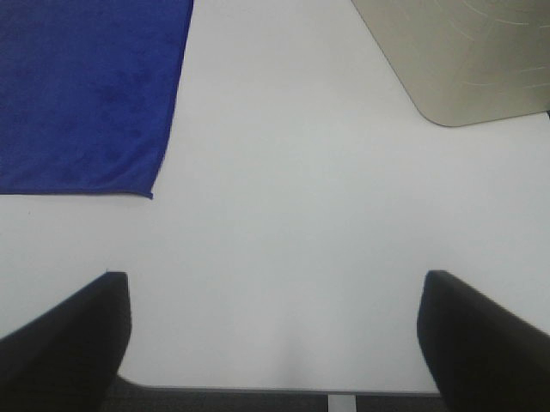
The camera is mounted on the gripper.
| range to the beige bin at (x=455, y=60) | 37 cm |
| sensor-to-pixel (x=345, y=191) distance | 40 cm |
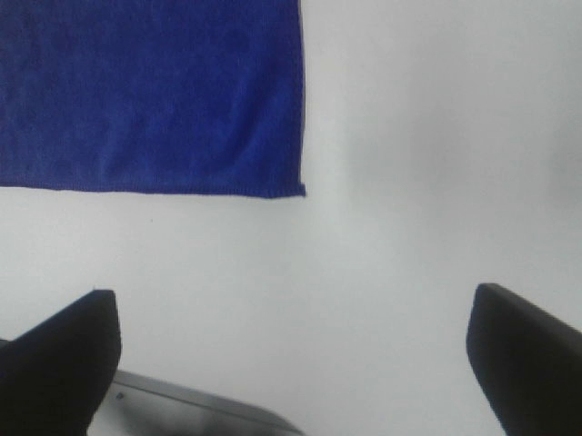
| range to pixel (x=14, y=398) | 8 cm |
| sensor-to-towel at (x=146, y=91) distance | 23 cm |
